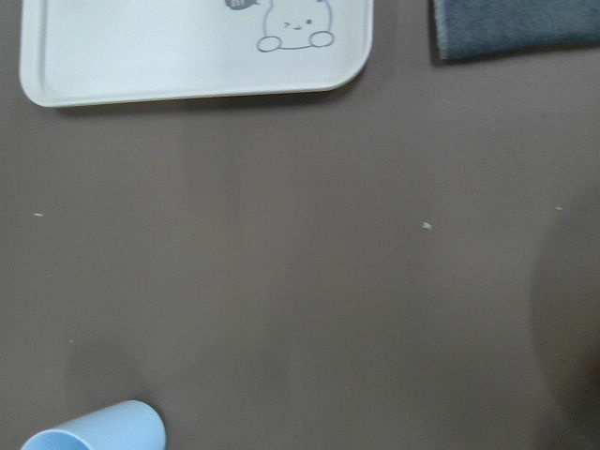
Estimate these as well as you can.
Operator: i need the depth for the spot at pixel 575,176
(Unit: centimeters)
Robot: around 28.4 centimeters
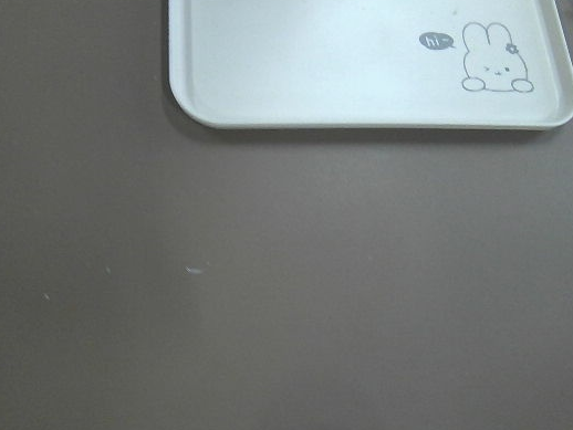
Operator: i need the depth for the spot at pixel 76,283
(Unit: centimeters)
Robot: around 34.4 centimeters
